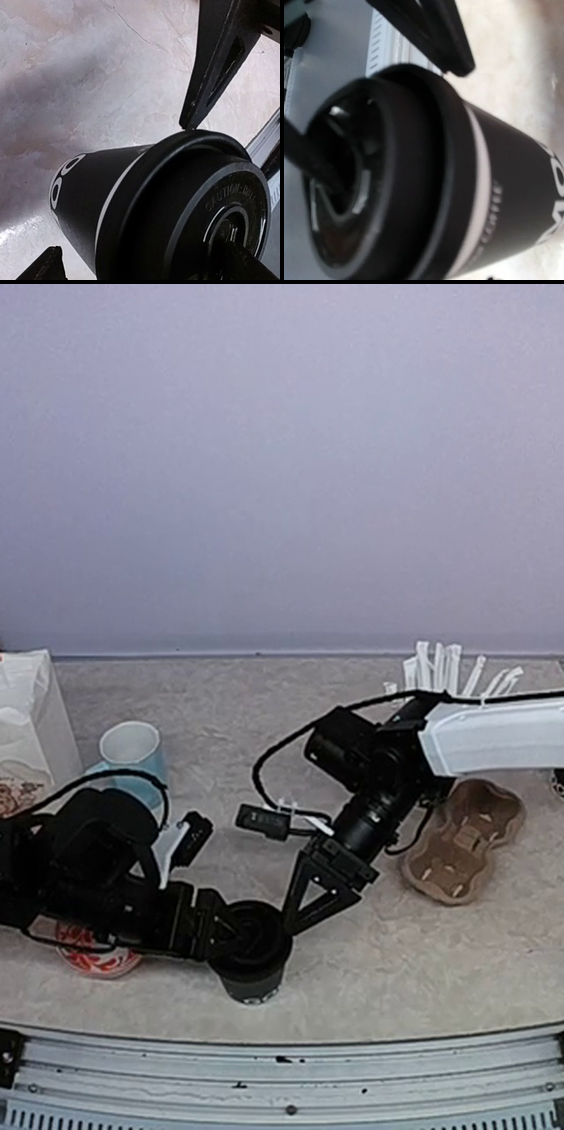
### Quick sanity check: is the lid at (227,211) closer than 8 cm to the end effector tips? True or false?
true

